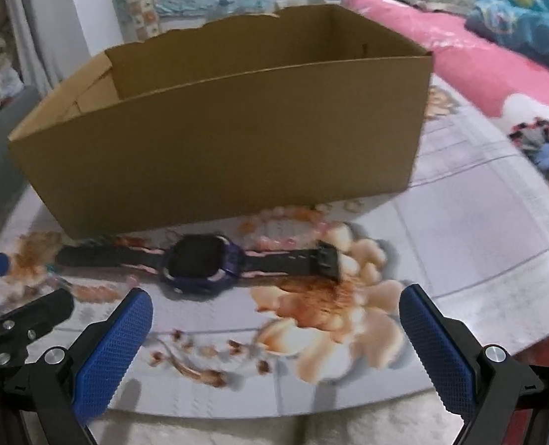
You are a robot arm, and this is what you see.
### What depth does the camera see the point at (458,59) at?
roughly 39.2 cm

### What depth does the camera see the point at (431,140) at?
roughly 26.3 cm

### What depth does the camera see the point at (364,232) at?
roughly 21.3 cm

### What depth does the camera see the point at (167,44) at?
roughly 30.8 cm

